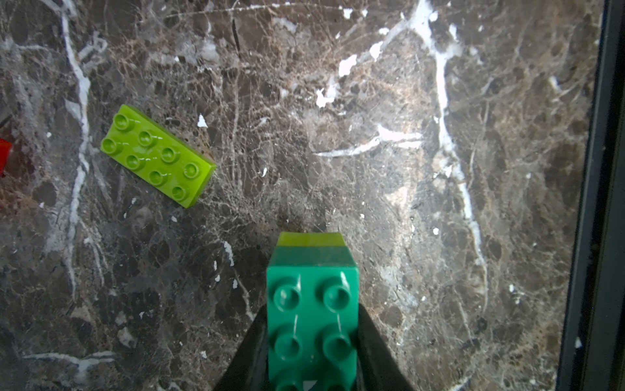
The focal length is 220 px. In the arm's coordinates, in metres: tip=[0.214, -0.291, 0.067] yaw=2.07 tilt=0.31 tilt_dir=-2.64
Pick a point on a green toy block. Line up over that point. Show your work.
Green toy block: pixel (312, 304)
Where the gripper would land: (307, 314)
Gap right in the image ≈ 0.002 m
Gap up in the image ≈ 0.021 m
Image right, in the arm's axes = (cos(yaw), sin(yaw)) = (cos(2.07), sin(2.07)) = (-0.479, 0.878)
Image up, in the arm's axes = (-sin(yaw), cos(yaw)) = (-0.878, -0.479)
Move = gap right × image right + gap up × image up = 0.002 × (-0.479, 0.878) + 0.021 × (-0.878, -0.479) = (-0.019, -0.008) m
Goal = tip + move = (0.214, -0.291) + (-0.019, -0.008) = (0.195, -0.299) m
Distance to move = √((-0.019)² + (-0.008)²) = 0.021 m
Already lined up (within 0.02 m)? 0.021 ≥ 0.02, so no
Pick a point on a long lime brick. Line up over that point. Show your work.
Long lime brick: pixel (158, 155)
Where the gripper would land: (307, 314)
Gap right in the image ≈ -0.093 m
Gap up in the image ≈ 0.063 m
Image right, in the arm's axes = (cos(yaw), sin(yaw)) = (cos(2.07), sin(2.07)) = (-0.479, 0.878)
Image up, in the arm's axes = (-sin(yaw), cos(yaw)) = (-0.878, -0.479)
Move = gap right × image right + gap up × image up = -0.093 × (-0.479, 0.878) + 0.063 × (-0.878, -0.479) = (-0.011, -0.112) m
Goal = tip + move = (0.214, -0.291) + (-0.011, -0.112) = (0.203, -0.403) m
Distance to move = √((-0.011)² + (-0.112)²) = 0.113 m
Already lined up (within 0.02 m)? 0.113 ≥ 0.02, so no
